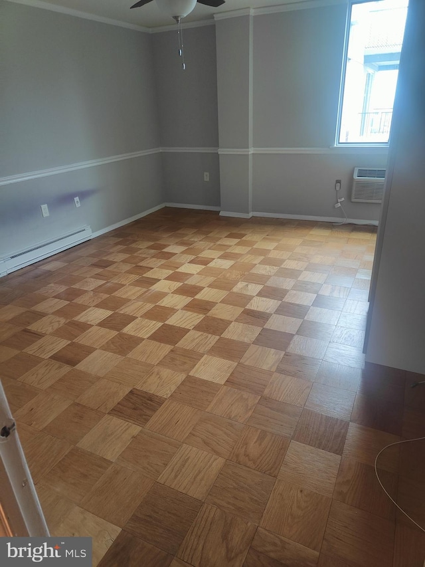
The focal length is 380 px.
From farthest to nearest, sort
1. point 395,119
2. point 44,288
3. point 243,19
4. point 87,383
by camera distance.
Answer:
point 243,19 → point 44,288 → point 87,383 → point 395,119

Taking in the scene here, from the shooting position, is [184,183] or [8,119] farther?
[184,183]

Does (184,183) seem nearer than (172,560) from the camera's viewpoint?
No

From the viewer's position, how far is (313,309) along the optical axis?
8.75 ft

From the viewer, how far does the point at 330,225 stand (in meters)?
4.42

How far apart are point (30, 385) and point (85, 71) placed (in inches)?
131

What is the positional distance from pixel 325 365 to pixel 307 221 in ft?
9.31

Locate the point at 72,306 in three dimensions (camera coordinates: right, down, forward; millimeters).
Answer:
(-1056, 176, 2846)

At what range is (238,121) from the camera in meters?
4.44

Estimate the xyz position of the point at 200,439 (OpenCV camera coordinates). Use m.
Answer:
(-0.05, 0.69, 1.66)

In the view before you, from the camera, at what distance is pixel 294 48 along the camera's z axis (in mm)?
3980

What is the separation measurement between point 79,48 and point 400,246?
3.67m

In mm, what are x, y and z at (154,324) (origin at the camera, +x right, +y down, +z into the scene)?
(-394, 279, 2553)

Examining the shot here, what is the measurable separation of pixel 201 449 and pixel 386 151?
12.2 ft

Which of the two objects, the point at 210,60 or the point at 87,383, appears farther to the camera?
the point at 210,60

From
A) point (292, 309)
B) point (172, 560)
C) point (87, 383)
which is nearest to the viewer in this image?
point (172, 560)

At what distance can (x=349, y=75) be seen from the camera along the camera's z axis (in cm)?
396

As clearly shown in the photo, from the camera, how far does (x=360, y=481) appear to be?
4.72 ft

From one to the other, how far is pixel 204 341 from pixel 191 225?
2.58 meters

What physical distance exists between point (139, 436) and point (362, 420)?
40.0 inches

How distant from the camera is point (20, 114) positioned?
334 centimetres

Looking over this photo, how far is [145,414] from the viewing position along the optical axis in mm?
1804

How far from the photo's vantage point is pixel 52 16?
11.3ft
